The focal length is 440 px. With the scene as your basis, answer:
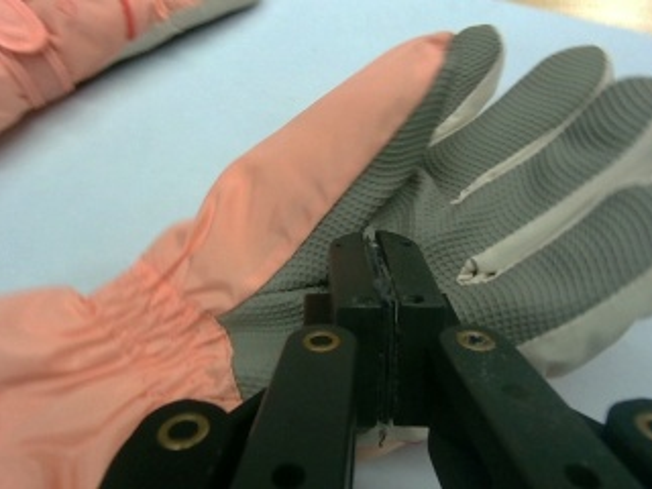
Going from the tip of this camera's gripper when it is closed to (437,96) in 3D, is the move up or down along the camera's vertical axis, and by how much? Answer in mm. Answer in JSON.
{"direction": "up", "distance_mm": 48}

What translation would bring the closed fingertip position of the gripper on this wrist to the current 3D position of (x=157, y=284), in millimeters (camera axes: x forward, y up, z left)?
(43, -7, 69)

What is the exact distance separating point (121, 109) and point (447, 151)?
0.167 m

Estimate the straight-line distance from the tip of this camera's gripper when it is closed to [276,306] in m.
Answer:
0.028

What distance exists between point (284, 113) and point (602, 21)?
182 millimetres

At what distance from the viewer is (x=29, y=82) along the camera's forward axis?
20.1 cm

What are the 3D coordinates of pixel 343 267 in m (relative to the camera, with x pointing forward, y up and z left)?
(0.093, -0.005, -0.004)

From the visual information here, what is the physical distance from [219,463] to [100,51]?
22.6 cm

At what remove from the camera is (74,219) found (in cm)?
18.8

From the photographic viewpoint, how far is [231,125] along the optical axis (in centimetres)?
21.2

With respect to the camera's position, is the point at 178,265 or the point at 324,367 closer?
the point at 324,367

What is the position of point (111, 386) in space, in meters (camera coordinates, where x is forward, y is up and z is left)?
(0.128, -0.041, 0.062)

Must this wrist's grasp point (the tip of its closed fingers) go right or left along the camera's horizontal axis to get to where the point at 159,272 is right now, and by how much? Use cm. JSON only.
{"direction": "left", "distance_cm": 6.9}

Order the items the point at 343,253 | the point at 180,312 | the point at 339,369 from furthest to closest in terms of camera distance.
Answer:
1. the point at 180,312
2. the point at 343,253
3. the point at 339,369

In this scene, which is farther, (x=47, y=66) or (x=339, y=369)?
(x=47, y=66)

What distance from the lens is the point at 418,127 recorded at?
125mm

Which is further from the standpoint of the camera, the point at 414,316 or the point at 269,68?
the point at 269,68

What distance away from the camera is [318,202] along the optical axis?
0.416ft

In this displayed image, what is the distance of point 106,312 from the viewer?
152 millimetres

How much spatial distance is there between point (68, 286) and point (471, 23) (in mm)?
238

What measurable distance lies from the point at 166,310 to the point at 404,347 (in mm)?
96

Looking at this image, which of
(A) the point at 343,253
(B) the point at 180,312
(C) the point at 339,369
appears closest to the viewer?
(C) the point at 339,369

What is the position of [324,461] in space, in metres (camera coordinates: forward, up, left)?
(0.048, -0.024, 0.000)

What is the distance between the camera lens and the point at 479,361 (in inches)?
2.55

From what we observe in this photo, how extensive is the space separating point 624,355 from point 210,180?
0.171 m

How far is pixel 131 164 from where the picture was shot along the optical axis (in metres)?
0.202

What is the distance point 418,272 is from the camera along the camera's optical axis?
89 millimetres
